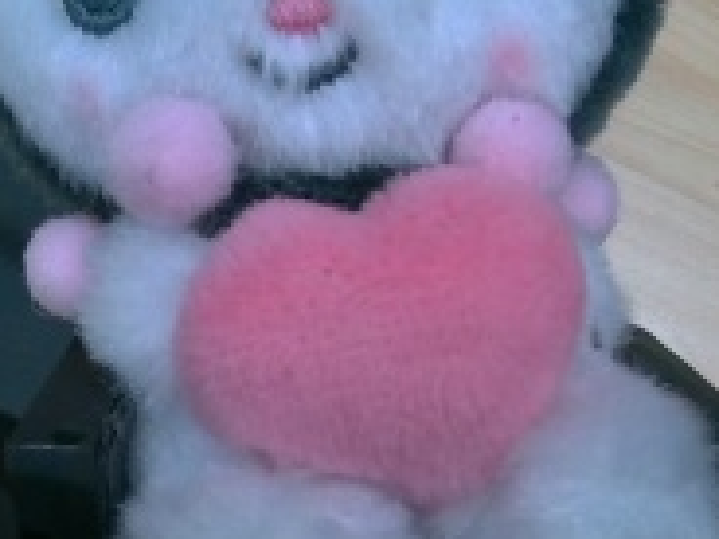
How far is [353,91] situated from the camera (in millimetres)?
82

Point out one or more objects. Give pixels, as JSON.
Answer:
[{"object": "plush toy", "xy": [349, 240]}]

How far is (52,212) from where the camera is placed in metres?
0.303

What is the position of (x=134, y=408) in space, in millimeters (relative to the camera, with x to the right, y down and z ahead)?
(-23, 14, 83)

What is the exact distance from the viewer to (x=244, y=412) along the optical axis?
72mm

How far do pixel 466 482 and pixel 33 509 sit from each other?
0.129ft

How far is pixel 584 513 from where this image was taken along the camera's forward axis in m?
0.070

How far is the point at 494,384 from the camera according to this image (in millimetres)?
71

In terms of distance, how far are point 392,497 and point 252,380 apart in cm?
1.6

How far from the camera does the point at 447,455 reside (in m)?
0.071

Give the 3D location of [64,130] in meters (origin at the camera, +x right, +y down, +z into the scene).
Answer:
(-0.030, -0.014, 0.085)

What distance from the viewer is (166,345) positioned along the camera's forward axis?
0.079 meters

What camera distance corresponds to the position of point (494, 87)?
0.084 meters

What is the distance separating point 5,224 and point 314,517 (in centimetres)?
26.4

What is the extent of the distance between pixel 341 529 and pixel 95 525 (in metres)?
0.023
